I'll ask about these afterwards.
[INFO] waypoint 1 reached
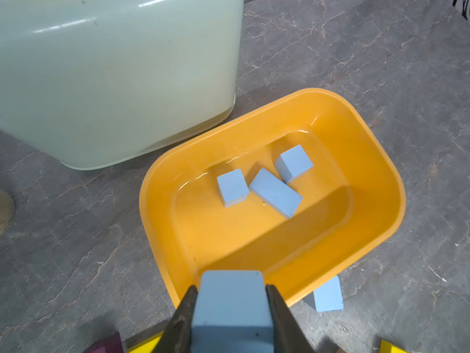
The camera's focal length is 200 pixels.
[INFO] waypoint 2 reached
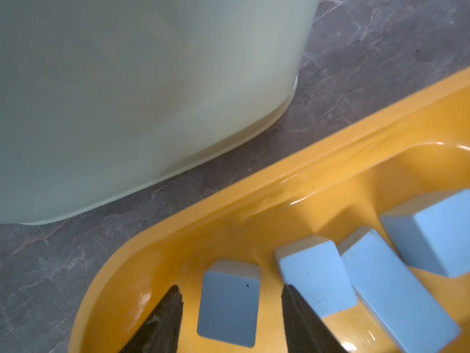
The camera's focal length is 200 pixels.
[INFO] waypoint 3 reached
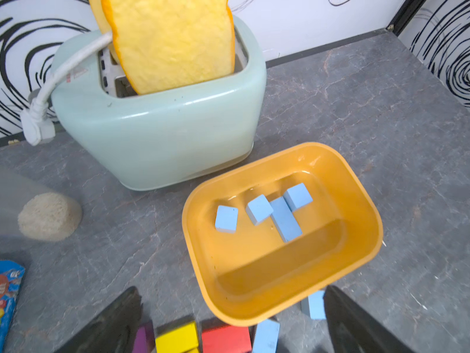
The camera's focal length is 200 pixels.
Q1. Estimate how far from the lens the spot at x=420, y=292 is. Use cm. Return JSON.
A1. {"value_cm": 29.3}

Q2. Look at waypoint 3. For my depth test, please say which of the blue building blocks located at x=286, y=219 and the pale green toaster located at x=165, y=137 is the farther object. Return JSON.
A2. {"value": "blue building blocks"}

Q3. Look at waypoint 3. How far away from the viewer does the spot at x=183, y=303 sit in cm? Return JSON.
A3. {"value_cm": 26.8}

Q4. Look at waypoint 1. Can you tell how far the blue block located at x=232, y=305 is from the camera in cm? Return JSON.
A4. {"value_cm": 7.9}

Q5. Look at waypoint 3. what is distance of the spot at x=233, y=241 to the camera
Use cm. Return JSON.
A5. {"value_cm": 29.8}

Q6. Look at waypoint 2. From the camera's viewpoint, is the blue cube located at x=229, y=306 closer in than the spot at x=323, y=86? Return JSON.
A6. {"value": true}

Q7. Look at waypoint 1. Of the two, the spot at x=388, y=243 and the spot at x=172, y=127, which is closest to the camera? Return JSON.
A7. {"value": "spot at x=172, y=127"}

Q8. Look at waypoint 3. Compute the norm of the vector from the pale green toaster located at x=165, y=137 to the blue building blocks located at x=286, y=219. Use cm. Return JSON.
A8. {"value_cm": 20.2}

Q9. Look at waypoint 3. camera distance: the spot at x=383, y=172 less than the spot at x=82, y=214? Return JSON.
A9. {"value": false}

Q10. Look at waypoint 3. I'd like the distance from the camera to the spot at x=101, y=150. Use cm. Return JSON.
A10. {"value_cm": 20.5}

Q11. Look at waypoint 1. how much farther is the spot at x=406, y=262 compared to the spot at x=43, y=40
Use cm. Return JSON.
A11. {"value_cm": 14.1}

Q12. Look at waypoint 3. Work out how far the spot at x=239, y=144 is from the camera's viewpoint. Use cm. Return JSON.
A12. {"value_cm": 28.6}

